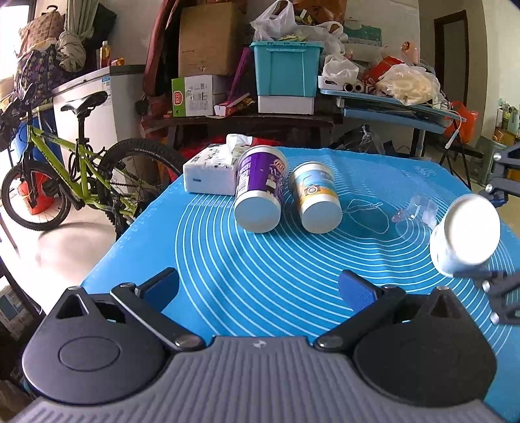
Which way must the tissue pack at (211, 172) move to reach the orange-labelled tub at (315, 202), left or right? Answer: right
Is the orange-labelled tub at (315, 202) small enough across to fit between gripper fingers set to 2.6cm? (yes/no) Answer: No.
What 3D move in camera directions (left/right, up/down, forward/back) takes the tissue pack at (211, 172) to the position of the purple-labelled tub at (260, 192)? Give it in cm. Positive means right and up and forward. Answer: [7.2, -3.9, -9.0]
